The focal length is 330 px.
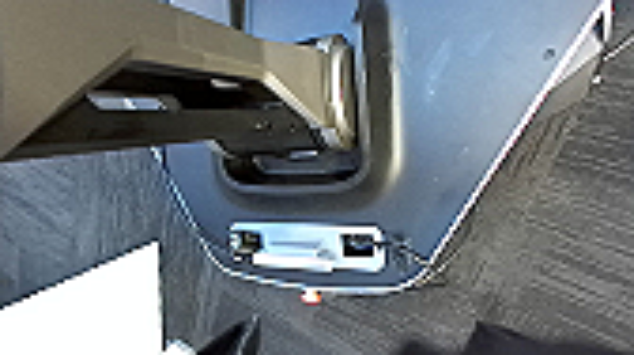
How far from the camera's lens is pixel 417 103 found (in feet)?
1.21

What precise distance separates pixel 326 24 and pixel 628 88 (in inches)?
18.81

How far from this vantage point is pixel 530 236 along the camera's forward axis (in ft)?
1.91

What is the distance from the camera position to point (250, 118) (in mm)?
259

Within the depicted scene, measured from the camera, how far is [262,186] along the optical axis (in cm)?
43.7

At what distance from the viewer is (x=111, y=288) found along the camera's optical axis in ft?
2.61

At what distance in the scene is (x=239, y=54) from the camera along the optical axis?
234 millimetres

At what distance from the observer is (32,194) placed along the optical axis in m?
1.23

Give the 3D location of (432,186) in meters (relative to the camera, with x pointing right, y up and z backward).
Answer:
(0.140, -0.007, -0.372)

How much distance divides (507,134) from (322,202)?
217mm

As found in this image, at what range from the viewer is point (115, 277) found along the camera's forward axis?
31.50 inches

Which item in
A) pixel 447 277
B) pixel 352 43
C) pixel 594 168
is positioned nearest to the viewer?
pixel 352 43

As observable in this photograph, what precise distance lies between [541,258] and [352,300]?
380 mm

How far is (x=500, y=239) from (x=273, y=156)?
1.461ft

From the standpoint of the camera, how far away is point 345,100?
0.34 metres

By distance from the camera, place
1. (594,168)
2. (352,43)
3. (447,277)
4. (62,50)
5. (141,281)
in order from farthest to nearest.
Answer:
(141,281) → (447,277) → (594,168) → (352,43) → (62,50)

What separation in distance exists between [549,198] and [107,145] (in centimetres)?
65.2

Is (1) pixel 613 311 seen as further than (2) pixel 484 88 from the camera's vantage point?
Yes

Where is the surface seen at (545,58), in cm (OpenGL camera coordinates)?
(23.1, 11.9, -31.9)

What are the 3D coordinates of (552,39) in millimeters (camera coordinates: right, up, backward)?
(236, 135, -314)

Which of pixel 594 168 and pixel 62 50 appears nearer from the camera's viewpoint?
pixel 62 50

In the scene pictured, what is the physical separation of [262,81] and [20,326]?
730mm

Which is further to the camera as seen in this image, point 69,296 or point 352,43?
point 69,296
